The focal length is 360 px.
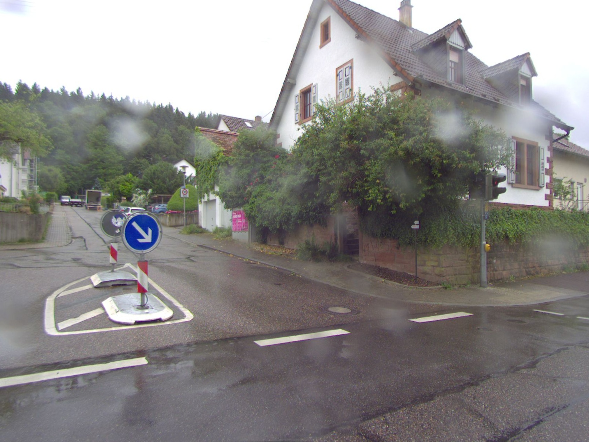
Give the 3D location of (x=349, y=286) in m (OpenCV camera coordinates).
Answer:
(1.38, 1.58, 9.17)

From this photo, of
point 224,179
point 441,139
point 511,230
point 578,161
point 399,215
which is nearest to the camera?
point 441,139

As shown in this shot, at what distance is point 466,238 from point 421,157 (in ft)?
9.85

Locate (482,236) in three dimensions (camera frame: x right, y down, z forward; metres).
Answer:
(5.55, 0.44, 10.96)

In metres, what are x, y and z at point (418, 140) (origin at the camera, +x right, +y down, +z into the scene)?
(3.03, -1.90, 9.04)

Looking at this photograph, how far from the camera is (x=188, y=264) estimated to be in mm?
6056

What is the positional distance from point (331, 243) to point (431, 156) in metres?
5.24

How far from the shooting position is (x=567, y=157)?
26.4m

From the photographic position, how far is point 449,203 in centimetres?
968

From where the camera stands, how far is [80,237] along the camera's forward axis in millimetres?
5376

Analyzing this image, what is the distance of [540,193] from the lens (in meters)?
17.5

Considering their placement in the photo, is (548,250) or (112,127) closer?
(112,127)

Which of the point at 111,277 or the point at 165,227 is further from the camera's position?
the point at 165,227

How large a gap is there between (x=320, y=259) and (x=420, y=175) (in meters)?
4.53

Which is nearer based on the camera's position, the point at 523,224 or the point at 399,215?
the point at 399,215

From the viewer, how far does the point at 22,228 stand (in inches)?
637

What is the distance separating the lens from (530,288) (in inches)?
380

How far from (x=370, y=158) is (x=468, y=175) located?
2899 millimetres

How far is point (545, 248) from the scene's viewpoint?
13.1m

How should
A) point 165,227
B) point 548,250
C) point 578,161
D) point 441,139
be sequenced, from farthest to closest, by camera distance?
point 578,161
point 548,250
point 441,139
point 165,227

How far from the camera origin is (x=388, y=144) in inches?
385

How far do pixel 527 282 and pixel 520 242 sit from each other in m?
2.18

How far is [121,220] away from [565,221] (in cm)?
1548
